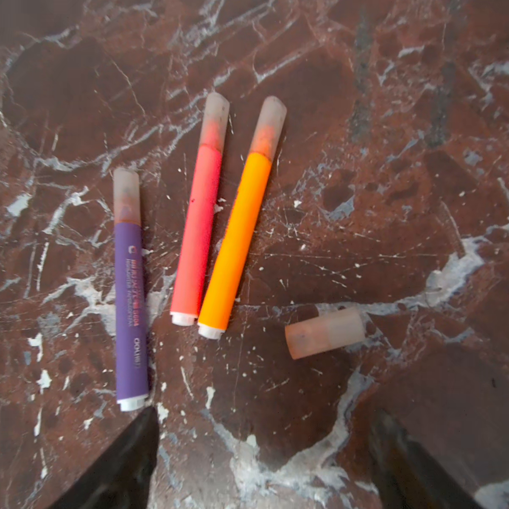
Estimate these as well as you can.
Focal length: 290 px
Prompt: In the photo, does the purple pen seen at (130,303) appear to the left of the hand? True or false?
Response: True.

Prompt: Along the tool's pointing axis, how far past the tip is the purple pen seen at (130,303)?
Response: 7 cm more.

